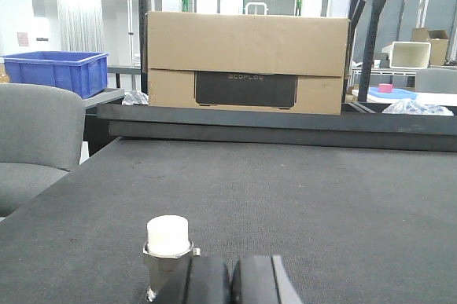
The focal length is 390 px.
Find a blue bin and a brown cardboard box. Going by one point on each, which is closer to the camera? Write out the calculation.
Blue bin: at (79, 72), depth ≈ 145.0 cm
Brown cardboard box: at (242, 62), depth ≈ 88.4 cm
Depths: 88.4 < 145.0
Closer to the camera: brown cardboard box
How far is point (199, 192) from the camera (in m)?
0.62
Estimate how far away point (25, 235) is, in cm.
48.3
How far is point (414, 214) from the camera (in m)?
0.57
